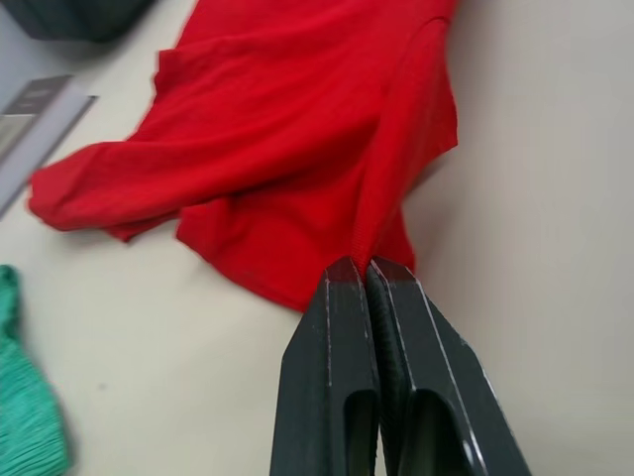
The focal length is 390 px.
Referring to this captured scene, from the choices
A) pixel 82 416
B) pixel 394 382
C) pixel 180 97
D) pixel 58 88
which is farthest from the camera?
pixel 58 88

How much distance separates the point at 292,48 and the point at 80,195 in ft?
0.559

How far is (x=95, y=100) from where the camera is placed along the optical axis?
42.4 cm

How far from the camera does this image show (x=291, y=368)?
0.062m

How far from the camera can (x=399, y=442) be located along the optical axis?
6.2 centimetres

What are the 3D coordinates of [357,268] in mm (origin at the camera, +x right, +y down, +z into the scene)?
(9, 7, 90)

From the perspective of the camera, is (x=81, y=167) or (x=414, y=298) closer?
(x=414, y=298)

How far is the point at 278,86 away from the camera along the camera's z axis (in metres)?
0.246

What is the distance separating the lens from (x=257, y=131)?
0.222 metres

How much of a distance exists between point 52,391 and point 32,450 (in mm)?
36

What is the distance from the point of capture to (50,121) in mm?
389

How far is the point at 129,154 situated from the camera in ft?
0.822

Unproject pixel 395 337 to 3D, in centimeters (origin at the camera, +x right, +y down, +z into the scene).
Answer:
(1.3, 1.7, 6.5)

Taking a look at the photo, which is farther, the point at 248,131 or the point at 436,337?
the point at 248,131

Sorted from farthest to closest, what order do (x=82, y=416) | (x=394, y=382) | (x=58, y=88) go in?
(x=58, y=88)
(x=82, y=416)
(x=394, y=382)

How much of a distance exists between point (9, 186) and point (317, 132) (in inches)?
13.66

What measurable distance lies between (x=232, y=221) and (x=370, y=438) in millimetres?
161

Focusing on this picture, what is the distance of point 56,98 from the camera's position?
1.282ft

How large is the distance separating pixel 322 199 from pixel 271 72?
11.9 cm

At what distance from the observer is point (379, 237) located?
3.83 inches

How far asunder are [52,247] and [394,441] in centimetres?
34.9

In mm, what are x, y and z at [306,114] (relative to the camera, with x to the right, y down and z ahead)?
(-6, -66, 211)

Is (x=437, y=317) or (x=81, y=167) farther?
(x=81, y=167)
